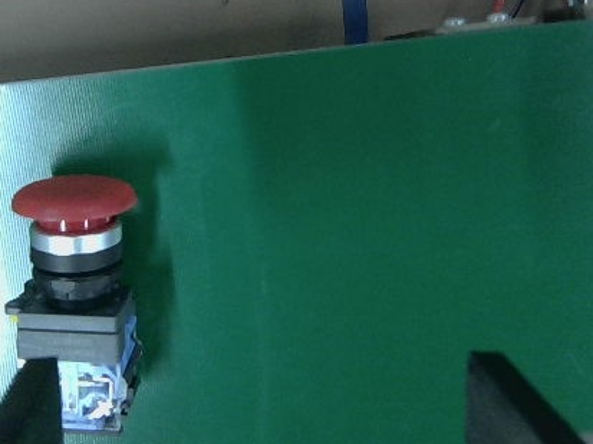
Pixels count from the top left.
[request] Determine how far the end effector tips are from the red button.
A. 12.8 in B. 3.3 in C. 6.5 in D. 25.5 in
[reply] B
